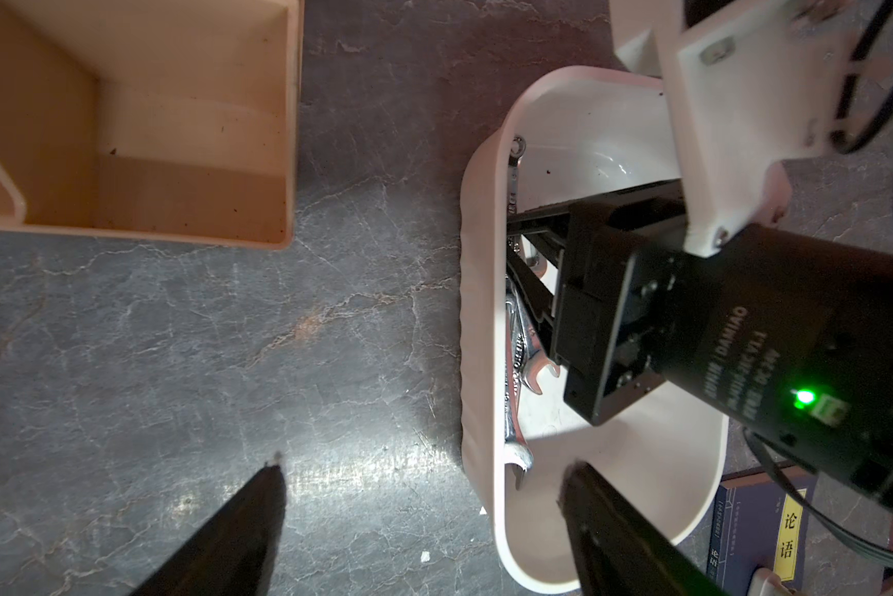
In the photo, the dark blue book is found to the right of the gripper.
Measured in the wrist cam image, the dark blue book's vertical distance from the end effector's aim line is 253 millimeters down.
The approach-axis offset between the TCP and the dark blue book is 140 millimeters.
